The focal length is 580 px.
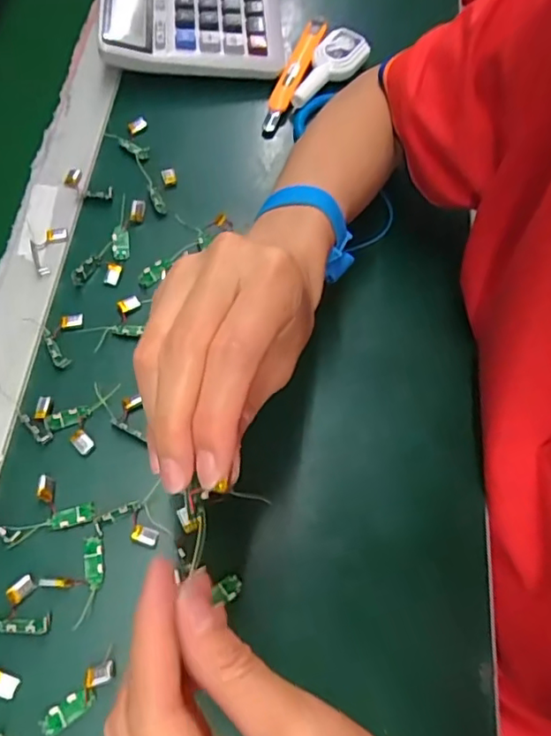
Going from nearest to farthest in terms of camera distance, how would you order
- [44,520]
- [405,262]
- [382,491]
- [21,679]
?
[21,679] → [44,520] → [382,491] → [405,262]

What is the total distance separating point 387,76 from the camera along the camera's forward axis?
0.376 m

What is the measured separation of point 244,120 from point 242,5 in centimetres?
10.5

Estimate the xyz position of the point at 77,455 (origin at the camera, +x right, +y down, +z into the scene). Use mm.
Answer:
(-124, 55, 355)

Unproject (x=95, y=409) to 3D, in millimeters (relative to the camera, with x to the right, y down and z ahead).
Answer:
(-116, 27, 366)

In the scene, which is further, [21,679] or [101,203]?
[101,203]

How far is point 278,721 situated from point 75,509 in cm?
20.8

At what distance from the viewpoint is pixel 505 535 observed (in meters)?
0.368

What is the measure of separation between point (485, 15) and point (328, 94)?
0.190m

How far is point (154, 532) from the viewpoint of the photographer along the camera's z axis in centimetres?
33.9

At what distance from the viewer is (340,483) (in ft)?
1.214

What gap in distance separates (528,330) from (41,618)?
1.034 feet

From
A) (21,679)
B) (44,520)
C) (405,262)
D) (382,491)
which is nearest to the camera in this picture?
(21,679)

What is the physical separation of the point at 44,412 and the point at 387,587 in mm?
236

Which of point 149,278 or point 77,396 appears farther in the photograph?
point 149,278

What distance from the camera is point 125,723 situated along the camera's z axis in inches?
6.37

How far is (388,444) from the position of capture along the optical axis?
1.253 ft

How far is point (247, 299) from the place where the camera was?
0.702 feet

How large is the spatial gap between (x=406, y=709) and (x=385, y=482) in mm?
124

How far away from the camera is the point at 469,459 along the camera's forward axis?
38.3 centimetres

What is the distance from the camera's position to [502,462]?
1.203 feet

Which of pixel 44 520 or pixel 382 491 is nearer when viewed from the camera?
pixel 44 520

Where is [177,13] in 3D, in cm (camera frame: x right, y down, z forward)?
(-8.3, -29.8, 47.8)
